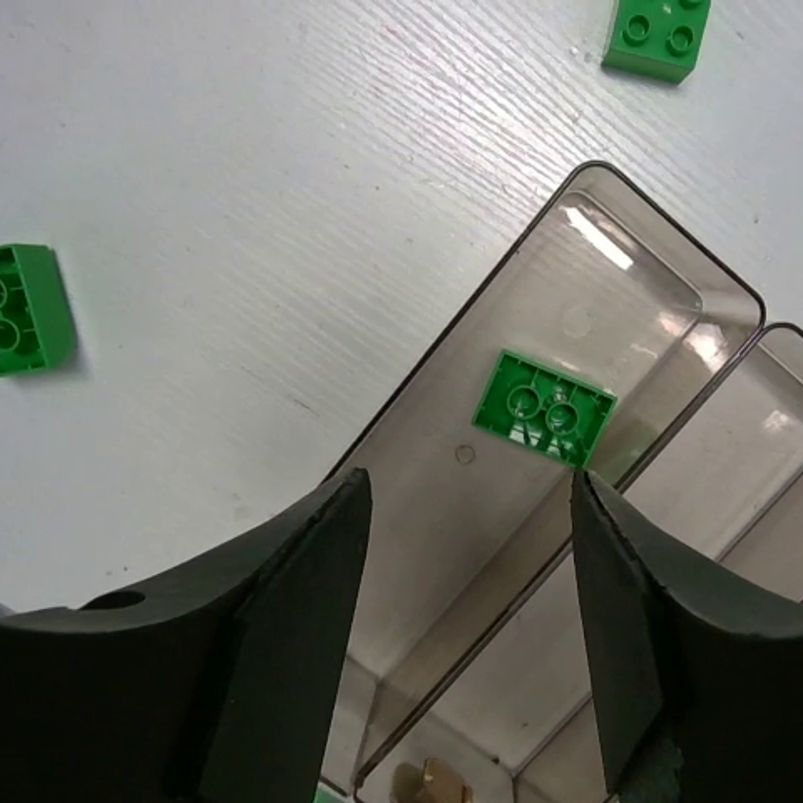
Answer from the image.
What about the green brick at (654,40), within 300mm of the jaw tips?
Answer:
yes
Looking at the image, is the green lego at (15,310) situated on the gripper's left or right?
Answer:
left
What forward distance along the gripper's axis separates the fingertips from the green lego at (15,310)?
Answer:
103mm
